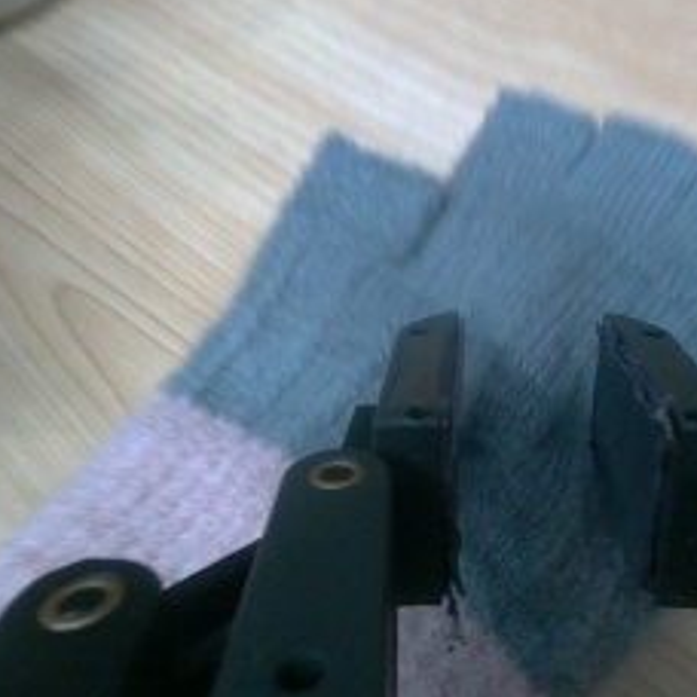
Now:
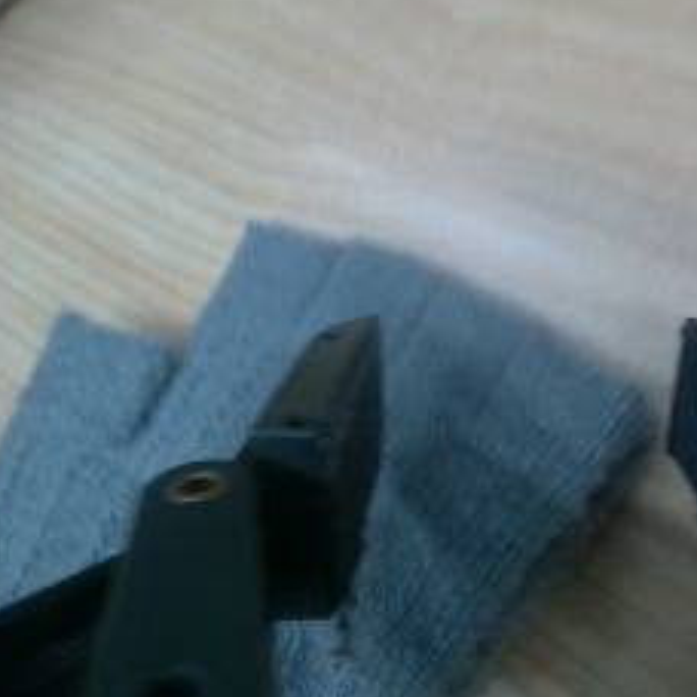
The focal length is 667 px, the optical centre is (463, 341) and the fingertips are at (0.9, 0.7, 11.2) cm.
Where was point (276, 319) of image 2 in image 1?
[545, 173]
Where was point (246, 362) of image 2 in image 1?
[521, 204]
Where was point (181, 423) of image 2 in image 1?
[463, 251]
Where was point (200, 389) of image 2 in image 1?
[477, 225]
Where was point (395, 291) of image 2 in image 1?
[664, 164]
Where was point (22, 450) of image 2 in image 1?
[293, 254]
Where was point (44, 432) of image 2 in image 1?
[316, 240]
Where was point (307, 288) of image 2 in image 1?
[572, 150]
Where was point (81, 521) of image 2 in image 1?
[364, 325]
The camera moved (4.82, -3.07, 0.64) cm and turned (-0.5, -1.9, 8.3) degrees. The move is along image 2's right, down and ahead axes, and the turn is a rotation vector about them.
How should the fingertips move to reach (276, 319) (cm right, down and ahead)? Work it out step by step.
In image 1: (545, 173)
Lens distortion: small
With the camera's turn undone = (545, 173) rotated by (0.5, 1.9, -8.3) degrees = (542, 154)
Shift in x = 542 - 276 = 266 px
Pixels from centre = 542 - 463 = 79 px
Depth = (focal length * move right - pixels from centre * move ahead) / shift = (667 * 4.82 - 79 * 0.64) / 266 = (3214.94 - 50.56) / 266 = 3164.38 / 266 = 11.9 cm
Right of the camera = (x - centre x) * depth / focal length = (276 - 463) * 11.9 / 667 = -3.3 cm
Down from the camera = (y - centre y) * depth / focal length = (319 - 341) * 11.9 / 667 = -0.4 cm
Offset = (right, down, depth) - fingertips = (-3.3, -0.4, 11.9) - (0.9, 0.7, 11.2) = (-4.2, -1.1, 0.7) cm
Would closing now pinch that exact spot? maybe
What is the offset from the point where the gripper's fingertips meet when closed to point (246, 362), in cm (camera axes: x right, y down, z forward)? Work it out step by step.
In image 1: (521, 204)
Lens distortion: small
With the camera's turn undone = (521, 204) rotated by (0.5, 1.9, -8.3) degrees = (522, 189)
Shift in x = 522 - 246 = 276 px
Pixels from centre = 522 - 463 = 59 px
Depth = (focal length * move right - pixels from centre * move ahead) / shift = (667 * 4.82 - 59 * 0.64) / 276 = (3214.94 - 37.76) / 276 = 3177.18 / 276 = 11.5 cm
Right of the camera = (x - centre x) * depth / focal length = (246 - 463) * 11.5 / 667 = -3.7 cm
Down from the camera = (y - centre y) * depth / focal length = (362 - 341) * 11.5 / 667 = 0.4 cm
Offset = (right, down, depth) - fingertips = (-3.7, 0.4, 11.5) - (0.9, 0.7, 11.2) = (-4.6, -0.3, 0.3) cm
Would closing now pinch that exact spot? maybe
